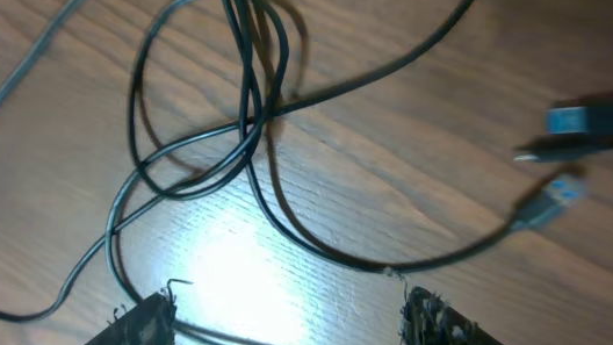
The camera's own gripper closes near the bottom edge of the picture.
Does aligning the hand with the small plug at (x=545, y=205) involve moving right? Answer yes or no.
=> yes
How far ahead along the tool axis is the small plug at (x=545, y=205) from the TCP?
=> 4.0 in
